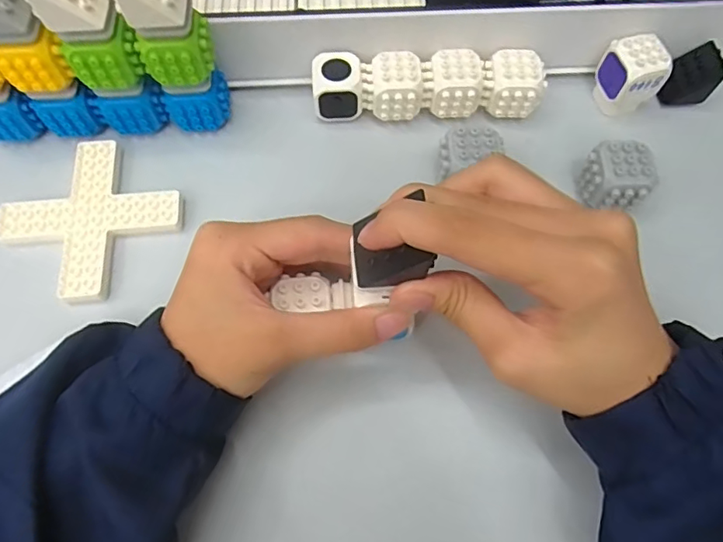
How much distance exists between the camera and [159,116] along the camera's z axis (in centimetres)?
32.8

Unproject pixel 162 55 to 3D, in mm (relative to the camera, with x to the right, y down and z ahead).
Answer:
(-105, -114, 278)

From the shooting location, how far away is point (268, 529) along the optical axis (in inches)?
9.86

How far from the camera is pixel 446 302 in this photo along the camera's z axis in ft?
0.689

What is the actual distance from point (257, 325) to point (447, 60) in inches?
8.19

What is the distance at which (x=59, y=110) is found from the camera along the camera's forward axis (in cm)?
31.3

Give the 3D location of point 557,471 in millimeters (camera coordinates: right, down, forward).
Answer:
(98, 100, 259)

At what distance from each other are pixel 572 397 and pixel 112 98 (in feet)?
0.965

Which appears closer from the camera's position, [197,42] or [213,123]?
[197,42]

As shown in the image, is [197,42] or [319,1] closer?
[197,42]

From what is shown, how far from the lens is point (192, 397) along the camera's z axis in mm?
215

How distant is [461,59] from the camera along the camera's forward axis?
1.055 feet

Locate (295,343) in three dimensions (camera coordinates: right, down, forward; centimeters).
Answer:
(-2.8, 3.1, 22.1)

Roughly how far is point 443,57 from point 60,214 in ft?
0.817

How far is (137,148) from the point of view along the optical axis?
13.23 inches

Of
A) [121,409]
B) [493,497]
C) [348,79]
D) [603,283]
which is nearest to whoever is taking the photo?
[603,283]

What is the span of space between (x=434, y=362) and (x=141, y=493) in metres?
0.153

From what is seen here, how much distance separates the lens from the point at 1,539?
0.199m

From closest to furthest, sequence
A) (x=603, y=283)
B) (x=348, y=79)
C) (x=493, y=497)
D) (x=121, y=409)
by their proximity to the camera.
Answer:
(x=603, y=283) < (x=121, y=409) < (x=493, y=497) < (x=348, y=79)

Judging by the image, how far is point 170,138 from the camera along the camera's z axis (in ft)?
1.117

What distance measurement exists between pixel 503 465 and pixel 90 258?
0.822 feet

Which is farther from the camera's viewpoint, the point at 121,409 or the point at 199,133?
the point at 199,133

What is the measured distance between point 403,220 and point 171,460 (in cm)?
13.5
